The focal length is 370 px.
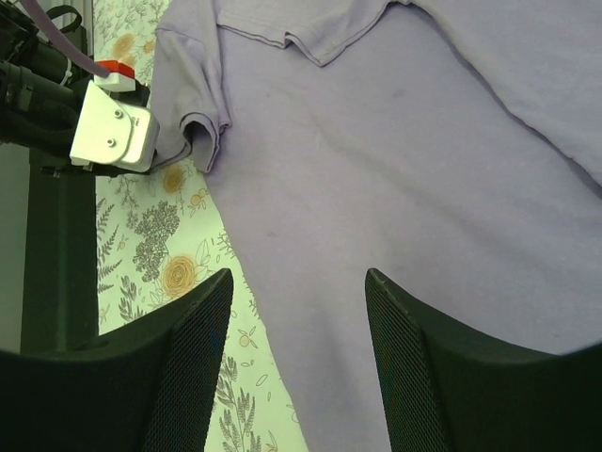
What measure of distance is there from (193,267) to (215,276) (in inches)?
9.05

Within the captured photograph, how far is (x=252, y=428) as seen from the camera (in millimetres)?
287

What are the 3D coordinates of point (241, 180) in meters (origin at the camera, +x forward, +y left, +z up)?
(0.357, 0.058, 0.048)

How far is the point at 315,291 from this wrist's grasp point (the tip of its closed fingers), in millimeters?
151

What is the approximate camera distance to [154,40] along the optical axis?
48.2cm

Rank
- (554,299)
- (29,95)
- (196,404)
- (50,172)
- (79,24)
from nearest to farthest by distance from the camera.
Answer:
1. (196,404)
2. (554,299)
3. (29,95)
4. (50,172)
5. (79,24)

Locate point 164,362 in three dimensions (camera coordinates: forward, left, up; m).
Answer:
(0.077, 0.029, -0.028)

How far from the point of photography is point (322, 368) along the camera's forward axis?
27.8cm

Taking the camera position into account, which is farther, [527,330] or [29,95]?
[29,95]

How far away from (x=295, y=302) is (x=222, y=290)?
0.178 meters

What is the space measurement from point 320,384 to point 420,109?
23.2 cm

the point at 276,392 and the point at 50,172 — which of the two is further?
the point at 50,172

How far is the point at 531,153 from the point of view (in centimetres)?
26.0

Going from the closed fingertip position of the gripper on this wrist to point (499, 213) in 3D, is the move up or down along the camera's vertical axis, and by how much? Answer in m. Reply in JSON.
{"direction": "up", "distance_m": 0.031}

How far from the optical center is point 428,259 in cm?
26.8

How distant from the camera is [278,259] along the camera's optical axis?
0.318 m

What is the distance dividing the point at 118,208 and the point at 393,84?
32.2 centimetres

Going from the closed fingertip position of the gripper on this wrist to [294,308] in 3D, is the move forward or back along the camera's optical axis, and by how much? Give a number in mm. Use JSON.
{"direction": "forward", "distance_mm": 151}

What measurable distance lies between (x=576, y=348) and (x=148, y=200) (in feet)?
1.295

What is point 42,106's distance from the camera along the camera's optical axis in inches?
10.75

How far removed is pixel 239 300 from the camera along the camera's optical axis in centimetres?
32.3

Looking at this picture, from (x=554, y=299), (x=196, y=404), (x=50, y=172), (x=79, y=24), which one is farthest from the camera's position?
(x=79, y=24)

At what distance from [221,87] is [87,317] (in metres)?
0.288

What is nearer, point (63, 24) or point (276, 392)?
point (276, 392)

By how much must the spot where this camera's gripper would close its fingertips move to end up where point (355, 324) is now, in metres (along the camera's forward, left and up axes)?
(0.128, -0.042, -0.051)

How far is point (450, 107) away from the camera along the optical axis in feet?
0.960

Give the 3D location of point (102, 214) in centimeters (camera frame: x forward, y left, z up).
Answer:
(42.8, 23.2, 1.9)
